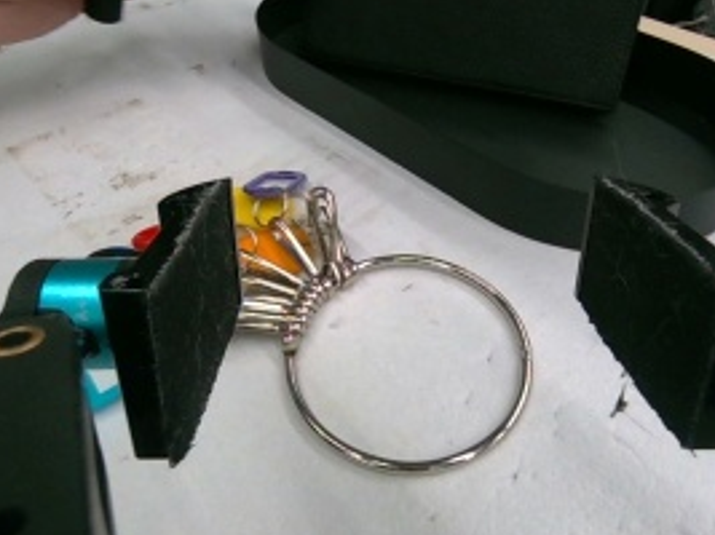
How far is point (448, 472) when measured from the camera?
173mm

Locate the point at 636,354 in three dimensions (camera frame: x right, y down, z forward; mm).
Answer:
(44, 14, 92)

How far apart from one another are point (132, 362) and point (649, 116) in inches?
12.23

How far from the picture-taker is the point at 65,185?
10.92 inches

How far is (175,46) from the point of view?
384 millimetres

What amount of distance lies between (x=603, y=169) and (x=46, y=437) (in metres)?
0.269

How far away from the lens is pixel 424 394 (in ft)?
0.630

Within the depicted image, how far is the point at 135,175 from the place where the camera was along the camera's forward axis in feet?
0.924

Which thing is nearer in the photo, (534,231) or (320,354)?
(320,354)

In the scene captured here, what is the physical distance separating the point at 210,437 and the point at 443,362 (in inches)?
3.16

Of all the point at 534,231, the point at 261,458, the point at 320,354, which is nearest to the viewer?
the point at 261,458

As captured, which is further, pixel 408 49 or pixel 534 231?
pixel 408 49

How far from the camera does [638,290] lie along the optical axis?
9.1 cm

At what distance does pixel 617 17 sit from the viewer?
0.281 m

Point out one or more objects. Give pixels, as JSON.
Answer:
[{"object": "ring", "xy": [413, 359]}]

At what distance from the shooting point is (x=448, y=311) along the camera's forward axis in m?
0.217

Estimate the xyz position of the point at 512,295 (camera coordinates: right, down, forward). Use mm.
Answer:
(59, 11, 221)

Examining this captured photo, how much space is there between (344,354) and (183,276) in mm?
124
